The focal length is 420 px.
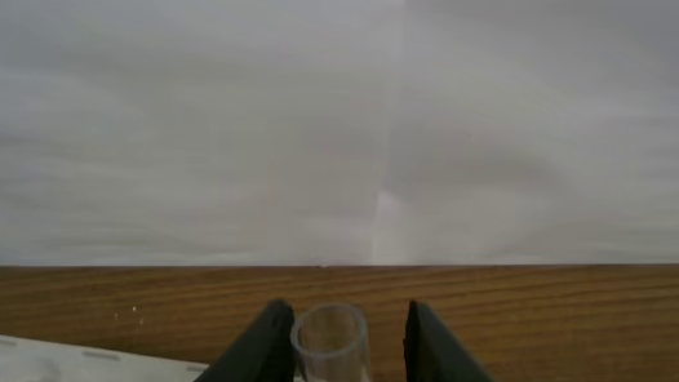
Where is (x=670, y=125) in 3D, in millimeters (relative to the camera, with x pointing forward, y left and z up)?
(239, -192, 38)

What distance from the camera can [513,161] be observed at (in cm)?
24.3

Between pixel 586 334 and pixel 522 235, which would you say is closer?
pixel 586 334

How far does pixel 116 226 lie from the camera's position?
26.7 cm

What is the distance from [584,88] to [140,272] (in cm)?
29.0

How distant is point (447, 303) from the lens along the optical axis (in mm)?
263

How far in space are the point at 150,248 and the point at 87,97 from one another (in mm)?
103

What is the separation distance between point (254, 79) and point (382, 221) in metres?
0.114

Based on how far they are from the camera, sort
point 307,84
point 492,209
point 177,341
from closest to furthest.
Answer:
point 307,84 → point 177,341 → point 492,209

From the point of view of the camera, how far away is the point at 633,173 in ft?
0.832

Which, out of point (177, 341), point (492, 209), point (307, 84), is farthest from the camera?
point (492, 209)

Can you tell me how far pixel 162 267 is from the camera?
284 millimetres

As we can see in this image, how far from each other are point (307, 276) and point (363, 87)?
0.130 m

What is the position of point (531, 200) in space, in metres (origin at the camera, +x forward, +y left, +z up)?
(0.259, -0.119, -0.006)

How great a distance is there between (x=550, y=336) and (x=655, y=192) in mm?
115

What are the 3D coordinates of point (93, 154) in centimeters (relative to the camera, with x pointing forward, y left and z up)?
(23.9, 13.8, 2.1)

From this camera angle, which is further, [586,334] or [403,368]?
[586,334]

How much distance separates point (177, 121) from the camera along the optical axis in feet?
0.748

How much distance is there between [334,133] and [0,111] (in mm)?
176

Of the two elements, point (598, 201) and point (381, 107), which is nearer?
point (381, 107)

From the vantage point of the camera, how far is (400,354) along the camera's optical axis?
233mm

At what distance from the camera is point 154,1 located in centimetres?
19.7

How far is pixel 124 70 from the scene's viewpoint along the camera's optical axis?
0.213 metres
